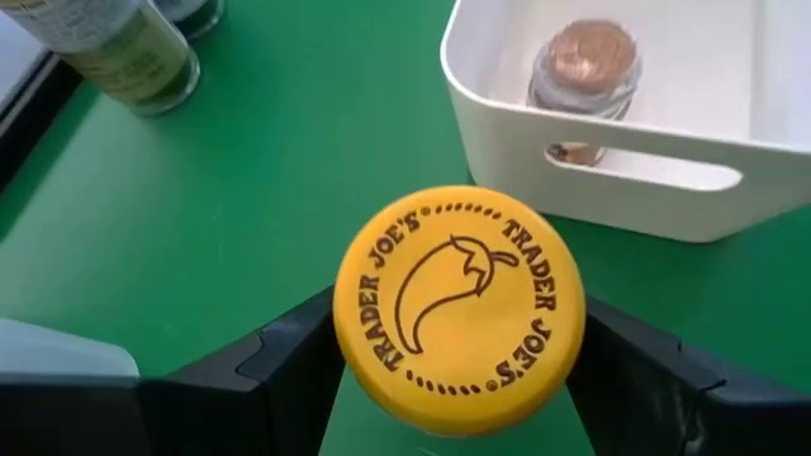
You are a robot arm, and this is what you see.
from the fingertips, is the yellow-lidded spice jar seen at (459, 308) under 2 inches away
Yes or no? yes
